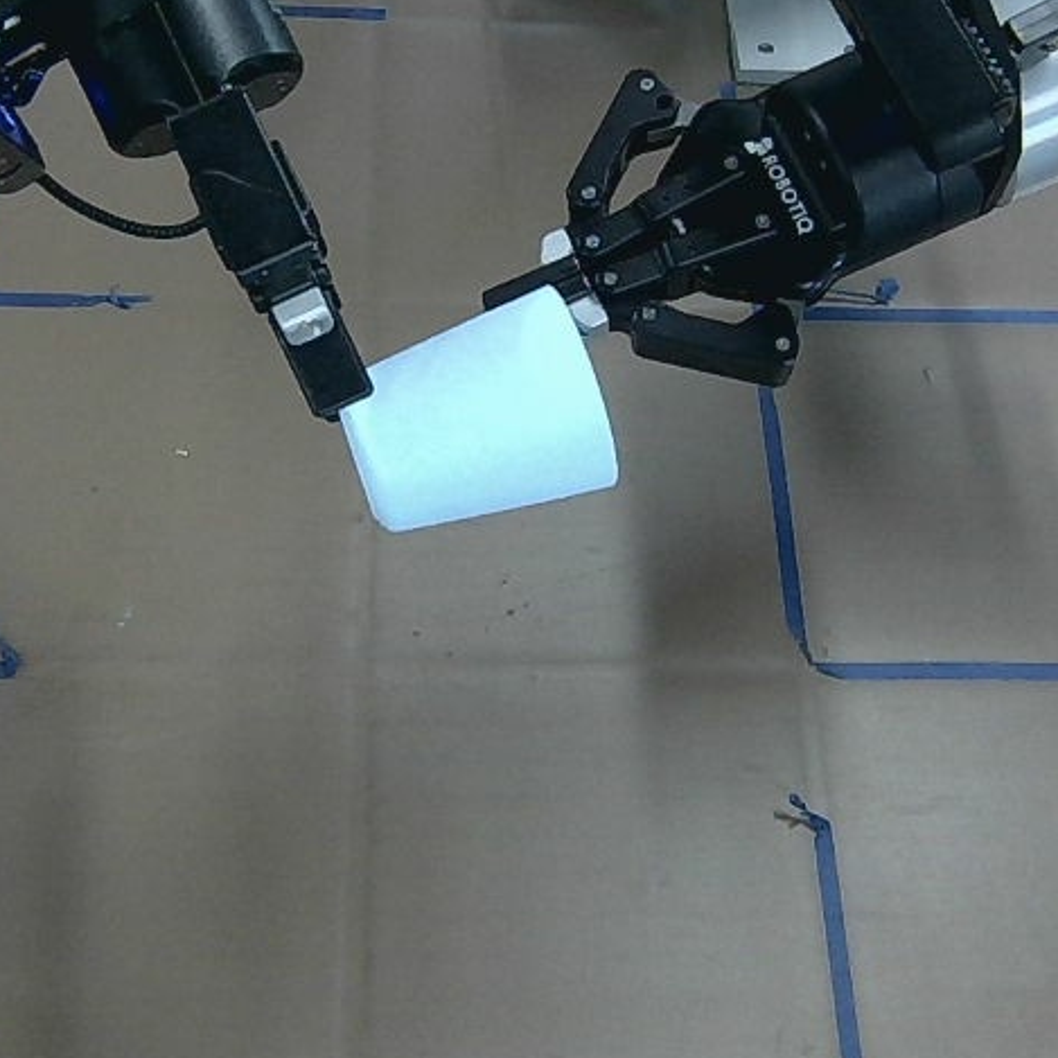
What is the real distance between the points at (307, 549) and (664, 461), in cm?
21.5
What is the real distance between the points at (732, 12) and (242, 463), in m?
0.482
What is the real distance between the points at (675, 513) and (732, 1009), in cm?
27.3
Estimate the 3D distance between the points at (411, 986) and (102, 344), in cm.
41.9
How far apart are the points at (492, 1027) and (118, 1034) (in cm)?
18.0
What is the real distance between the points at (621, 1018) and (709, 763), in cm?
13.9
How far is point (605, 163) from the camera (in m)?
0.573
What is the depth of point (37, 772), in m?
0.819
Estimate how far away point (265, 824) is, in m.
0.806
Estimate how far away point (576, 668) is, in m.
0.858
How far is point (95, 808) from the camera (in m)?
0.806
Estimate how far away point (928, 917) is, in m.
0.799
